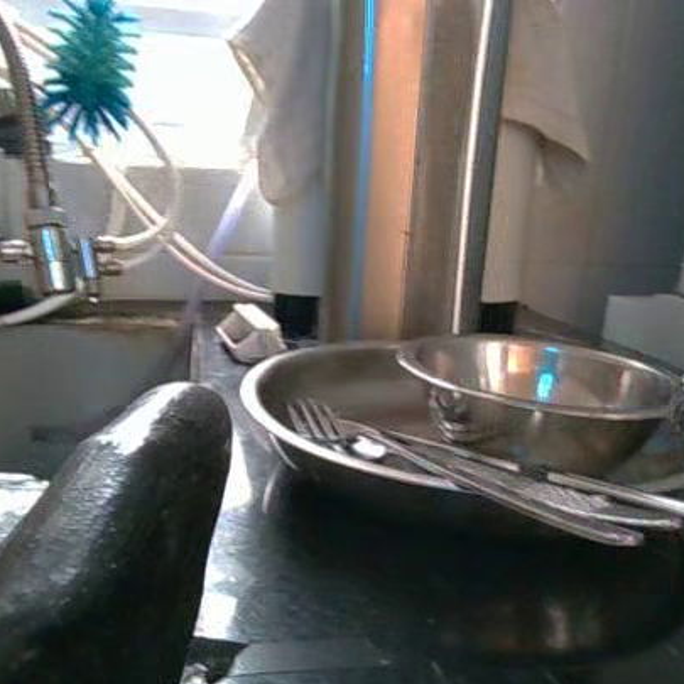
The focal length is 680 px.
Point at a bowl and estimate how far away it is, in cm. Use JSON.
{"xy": [554, 426], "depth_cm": 23.9}
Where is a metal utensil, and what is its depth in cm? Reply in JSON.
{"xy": [314, 418], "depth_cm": 30.1}
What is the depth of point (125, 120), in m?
0.420
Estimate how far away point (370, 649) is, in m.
0.176
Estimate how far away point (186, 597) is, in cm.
7.6
